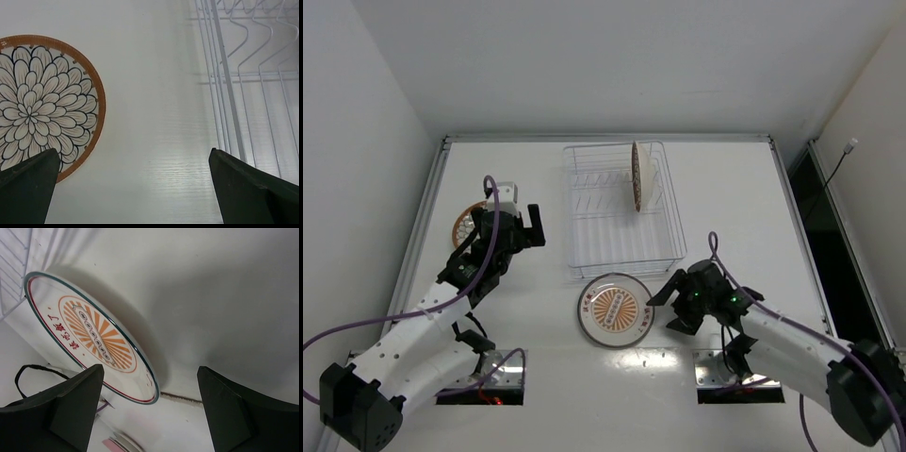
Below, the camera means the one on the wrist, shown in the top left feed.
the spot at pixel x=274, y=43 camera distance:
0.408m
depth reading for the spot at pixel x=213, y=116:
0.359m
point-to-point distance the spot at pixel x=283, y=57–the rack @ x=259, y=65:
0.046m
camera depth of the rack @ x=259, y=65:
0.389m
range to the spot at pixel x=125, y=199:
0.312m
